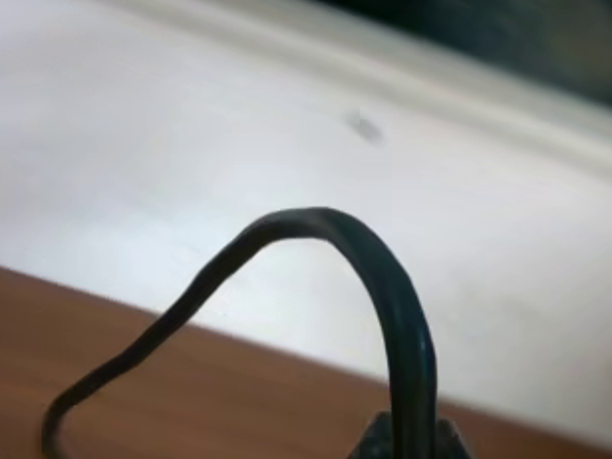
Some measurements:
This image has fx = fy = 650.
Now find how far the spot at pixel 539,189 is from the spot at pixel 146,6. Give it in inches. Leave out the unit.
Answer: 13.4
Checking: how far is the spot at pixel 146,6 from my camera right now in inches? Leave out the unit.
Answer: 19.8
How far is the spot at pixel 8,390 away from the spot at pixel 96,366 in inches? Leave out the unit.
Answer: 3.1
